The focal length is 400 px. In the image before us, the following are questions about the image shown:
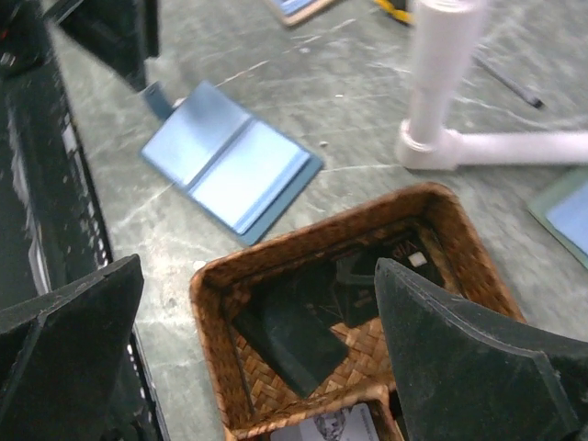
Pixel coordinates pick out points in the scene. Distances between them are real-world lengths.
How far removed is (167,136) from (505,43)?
335 millimetres

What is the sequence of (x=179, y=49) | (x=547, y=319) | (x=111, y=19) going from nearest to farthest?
(x=111, y=19) < (x=547, y=319) < (x=179, y=49)

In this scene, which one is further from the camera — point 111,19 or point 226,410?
point 111,19

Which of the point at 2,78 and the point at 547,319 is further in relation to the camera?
the point at 2,78

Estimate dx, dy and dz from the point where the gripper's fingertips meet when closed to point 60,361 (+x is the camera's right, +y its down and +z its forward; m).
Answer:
(-0.041, 0.015, -0.058)

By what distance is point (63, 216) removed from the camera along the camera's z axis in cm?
38.6

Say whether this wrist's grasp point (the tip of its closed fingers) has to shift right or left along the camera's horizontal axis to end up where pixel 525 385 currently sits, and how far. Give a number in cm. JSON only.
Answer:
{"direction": "right", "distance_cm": 5.0}

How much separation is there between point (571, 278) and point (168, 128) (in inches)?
14.44

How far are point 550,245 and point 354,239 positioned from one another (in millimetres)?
153

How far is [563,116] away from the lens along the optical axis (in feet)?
1.18

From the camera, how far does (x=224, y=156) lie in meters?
0.38

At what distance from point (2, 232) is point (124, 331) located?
0.35 m

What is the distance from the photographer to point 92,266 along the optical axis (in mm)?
366

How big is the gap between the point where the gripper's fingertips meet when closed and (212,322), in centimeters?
16.8

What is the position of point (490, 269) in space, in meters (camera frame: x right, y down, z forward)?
(0.120, 0.030, 0.251)

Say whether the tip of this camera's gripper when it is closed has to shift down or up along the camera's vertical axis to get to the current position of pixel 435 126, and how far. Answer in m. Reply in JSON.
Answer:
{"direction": "up", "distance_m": 0.085}

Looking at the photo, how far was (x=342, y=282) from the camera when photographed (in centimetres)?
33.0

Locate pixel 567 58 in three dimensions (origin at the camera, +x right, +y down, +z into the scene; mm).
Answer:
(249, -148, 375)

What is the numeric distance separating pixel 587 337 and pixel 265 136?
30.4cm

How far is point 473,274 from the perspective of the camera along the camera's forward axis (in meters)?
0.28

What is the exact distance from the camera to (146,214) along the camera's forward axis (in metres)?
0.38

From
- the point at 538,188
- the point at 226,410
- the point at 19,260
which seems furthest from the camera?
the point at 19,260

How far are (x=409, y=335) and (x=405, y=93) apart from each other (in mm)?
318

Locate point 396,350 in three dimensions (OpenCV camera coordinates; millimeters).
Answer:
(32, 40, 126)

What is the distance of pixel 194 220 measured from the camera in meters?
0.37

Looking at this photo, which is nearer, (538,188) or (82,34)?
(82,34)

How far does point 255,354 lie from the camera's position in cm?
32.3
